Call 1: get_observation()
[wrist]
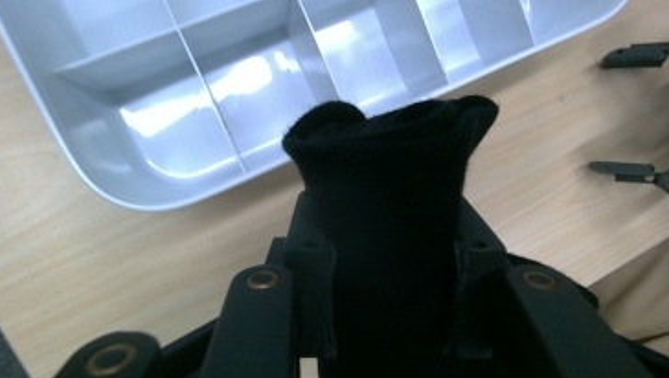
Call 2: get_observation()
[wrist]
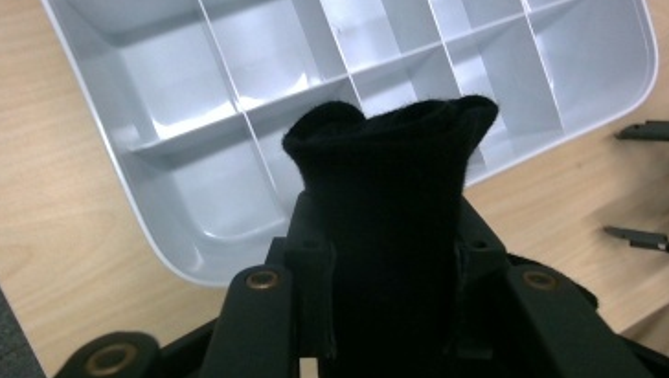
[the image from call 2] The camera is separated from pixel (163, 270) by 25.0 cm.
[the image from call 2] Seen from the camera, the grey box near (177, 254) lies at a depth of 19.3 cm.
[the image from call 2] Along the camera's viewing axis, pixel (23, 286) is 23.2 cm out.
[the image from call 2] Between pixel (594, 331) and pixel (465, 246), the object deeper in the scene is pixel (465, 246).
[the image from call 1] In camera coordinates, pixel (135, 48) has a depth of 19.1 cm.
